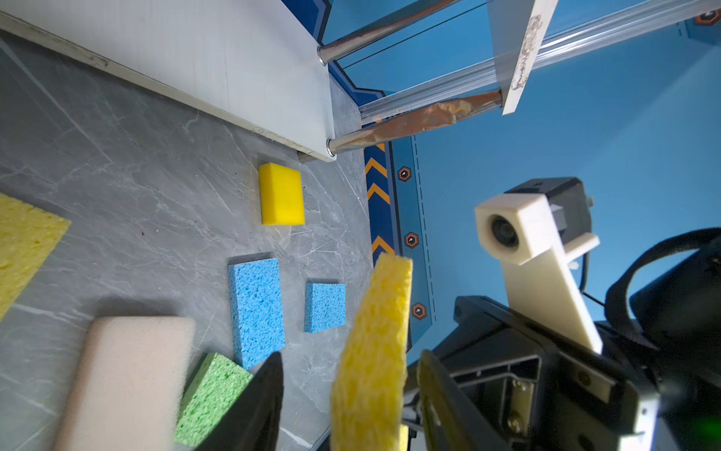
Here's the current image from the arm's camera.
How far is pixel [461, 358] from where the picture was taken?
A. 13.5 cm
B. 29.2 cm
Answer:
A. 13.5 cm
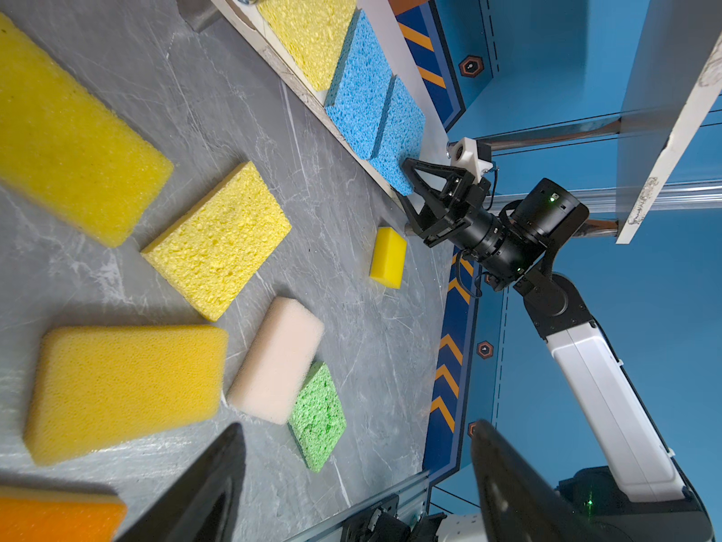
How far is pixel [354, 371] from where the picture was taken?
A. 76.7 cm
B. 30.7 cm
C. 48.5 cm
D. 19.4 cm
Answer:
C. 48.5 cm
